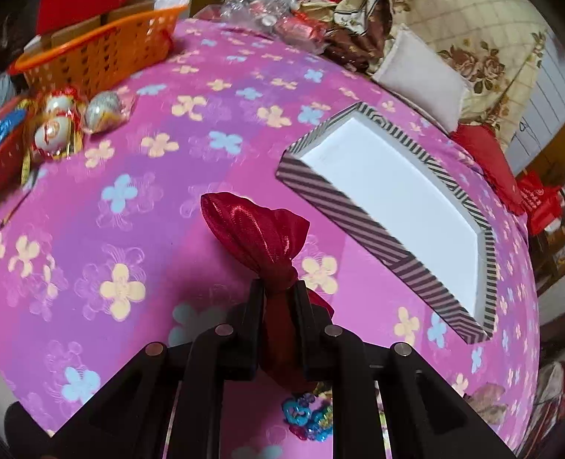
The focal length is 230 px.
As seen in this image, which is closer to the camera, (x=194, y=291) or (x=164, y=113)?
(x=194, y=291)

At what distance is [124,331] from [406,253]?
23.5 centimetres

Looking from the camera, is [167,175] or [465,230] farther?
[465,230]

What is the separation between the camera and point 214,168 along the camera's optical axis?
21.1 cm

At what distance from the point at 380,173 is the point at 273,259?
0.793 feet

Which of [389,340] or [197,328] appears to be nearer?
[197,328]

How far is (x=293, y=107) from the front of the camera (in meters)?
0.309

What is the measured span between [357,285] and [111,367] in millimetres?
212

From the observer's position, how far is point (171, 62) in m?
0.309

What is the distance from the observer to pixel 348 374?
5.3 cm

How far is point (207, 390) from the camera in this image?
4.6 centimetres

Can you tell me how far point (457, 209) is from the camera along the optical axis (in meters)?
0.321

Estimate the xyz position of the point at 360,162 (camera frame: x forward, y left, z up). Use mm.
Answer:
(283, -104, 89)

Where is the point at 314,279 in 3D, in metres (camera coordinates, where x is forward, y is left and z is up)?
(0.186, -0.027, -0.041)

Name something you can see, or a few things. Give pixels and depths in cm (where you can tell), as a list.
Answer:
- orange basket [94,54]
- shiny red bow [257,232]: 11.1 cm

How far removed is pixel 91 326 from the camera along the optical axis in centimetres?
11.2

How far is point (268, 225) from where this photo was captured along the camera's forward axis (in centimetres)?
11.7

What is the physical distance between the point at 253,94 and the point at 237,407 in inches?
14.82
